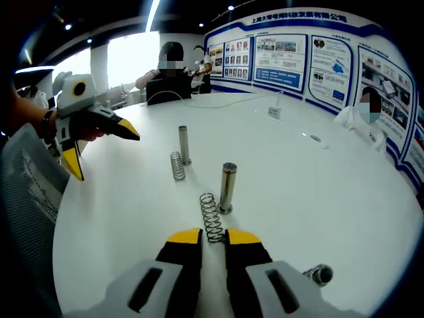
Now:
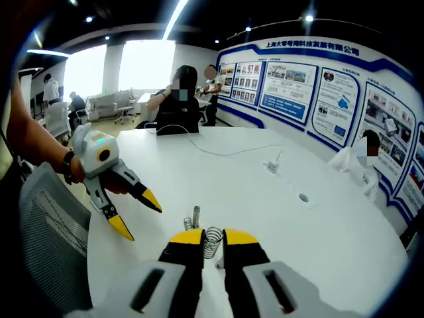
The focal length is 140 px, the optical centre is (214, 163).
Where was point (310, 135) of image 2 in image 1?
[309, 102]
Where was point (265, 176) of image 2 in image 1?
[267, 122]
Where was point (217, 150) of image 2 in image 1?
[212, 106]
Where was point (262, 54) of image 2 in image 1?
[248, 30]
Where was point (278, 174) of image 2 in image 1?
[282, 120]
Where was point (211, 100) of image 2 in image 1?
[203, 80]
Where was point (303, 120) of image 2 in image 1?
[299, 89]
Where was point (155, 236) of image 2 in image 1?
[134, 179]
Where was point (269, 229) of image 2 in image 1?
[286, 162]
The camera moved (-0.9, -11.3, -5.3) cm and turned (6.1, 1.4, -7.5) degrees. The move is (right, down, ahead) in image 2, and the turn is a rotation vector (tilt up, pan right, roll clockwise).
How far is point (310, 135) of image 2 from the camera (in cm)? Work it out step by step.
In image 1: (309, 102)
Lens distortion: too large to triangulate
Depth ≈ 180.2 cm
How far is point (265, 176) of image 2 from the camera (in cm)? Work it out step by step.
In image 1: (267, 122)
Lens distortion: too large to triangulate
Depth ≈ 47.2 cm
